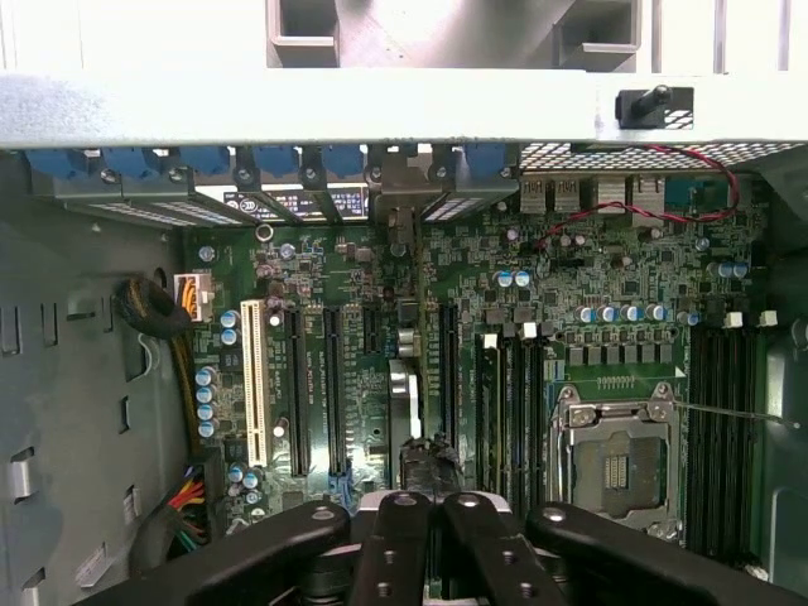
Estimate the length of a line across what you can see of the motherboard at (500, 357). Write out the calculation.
Actual span ≈ 28.0 cm
Opposite edges: (195, 350), (703, 362)
Span in the image = sqrt((703 - 195)^2 + (362 - 350)^2) = 508 px
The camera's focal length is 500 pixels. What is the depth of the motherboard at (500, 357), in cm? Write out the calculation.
Distance = focal length * actual span / span in the image = 500 * 28.0 / 508 = 27.6 cm
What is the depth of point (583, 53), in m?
0.246
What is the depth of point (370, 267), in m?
0.266
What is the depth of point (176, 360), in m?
0.254
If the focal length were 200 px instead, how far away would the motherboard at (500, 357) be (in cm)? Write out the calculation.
Distance = focal length * actual span / span in the image = 200 * 28.0 / 508 = 11.0 cm
